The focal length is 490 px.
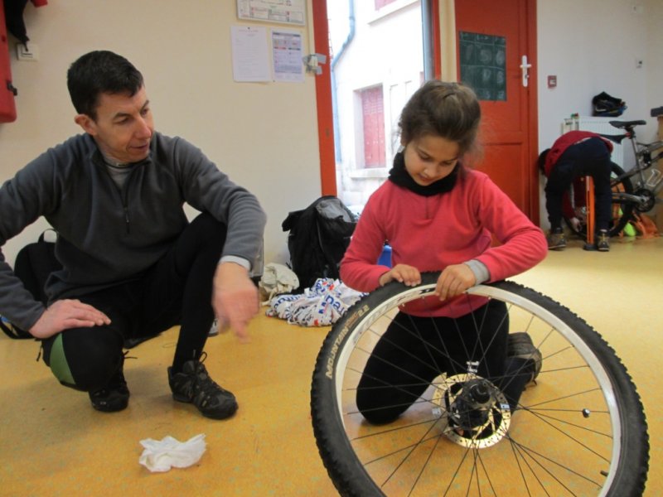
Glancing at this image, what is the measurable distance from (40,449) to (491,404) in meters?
1.06

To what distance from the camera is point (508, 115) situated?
3.92 metres

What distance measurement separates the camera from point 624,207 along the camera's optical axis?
3.91 m

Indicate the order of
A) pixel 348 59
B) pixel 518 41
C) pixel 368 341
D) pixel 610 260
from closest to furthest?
pixel 368 341, pixel 610 260, pixel 518 41, pixel 348 59

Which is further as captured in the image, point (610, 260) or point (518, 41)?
point (518, 41)

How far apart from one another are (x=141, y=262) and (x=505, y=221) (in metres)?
0.93

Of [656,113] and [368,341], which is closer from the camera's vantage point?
[368,341]

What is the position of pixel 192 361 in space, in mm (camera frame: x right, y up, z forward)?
(-390, -318, 1365)

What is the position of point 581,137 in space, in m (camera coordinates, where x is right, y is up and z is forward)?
(1.85, 0.82, 3.61)

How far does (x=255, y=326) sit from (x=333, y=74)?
440 cm

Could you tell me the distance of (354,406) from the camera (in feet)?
4.27

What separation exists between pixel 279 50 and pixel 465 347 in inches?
89.3

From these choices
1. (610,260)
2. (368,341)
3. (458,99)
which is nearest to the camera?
(458,99)

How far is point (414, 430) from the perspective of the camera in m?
1.18

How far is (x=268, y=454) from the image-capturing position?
43.2 inches

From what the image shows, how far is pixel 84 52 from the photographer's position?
2.38 meters

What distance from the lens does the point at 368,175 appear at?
5480 mm

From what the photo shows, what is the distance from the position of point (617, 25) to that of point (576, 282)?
127 inches

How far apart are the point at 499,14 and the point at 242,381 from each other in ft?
11.7

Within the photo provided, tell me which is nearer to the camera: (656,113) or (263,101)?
(263,101)

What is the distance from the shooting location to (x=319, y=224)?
8.78 ft

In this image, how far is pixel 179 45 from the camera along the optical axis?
2586mm

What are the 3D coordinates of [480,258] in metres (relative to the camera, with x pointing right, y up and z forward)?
(0.30, -0.02, 0.97)
